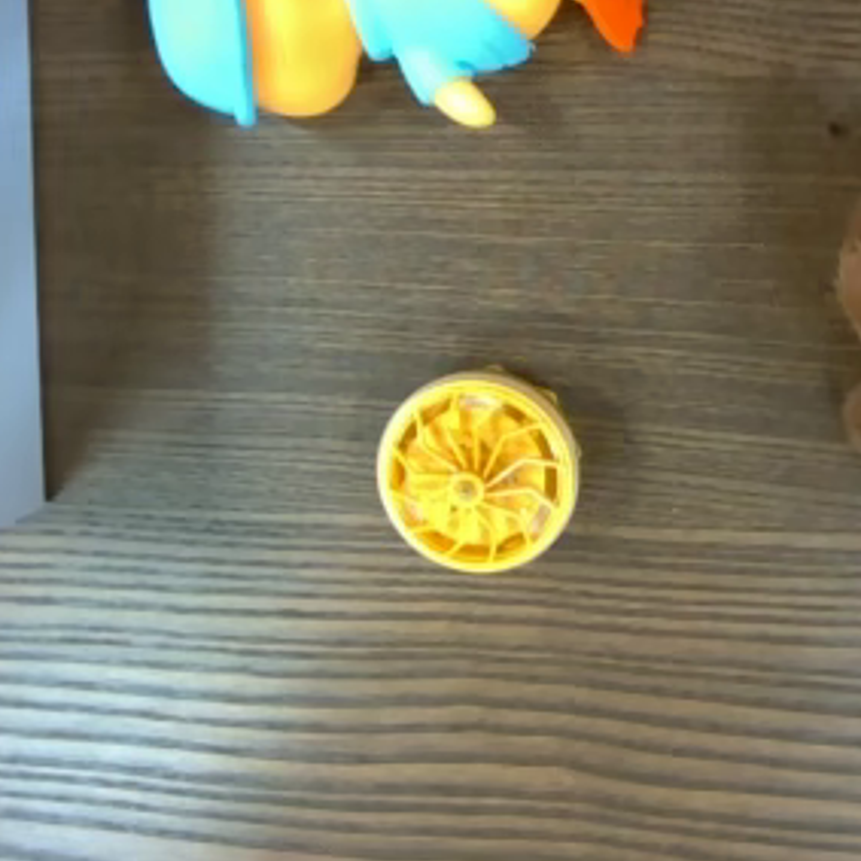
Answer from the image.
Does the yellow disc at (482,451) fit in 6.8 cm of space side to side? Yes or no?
yes

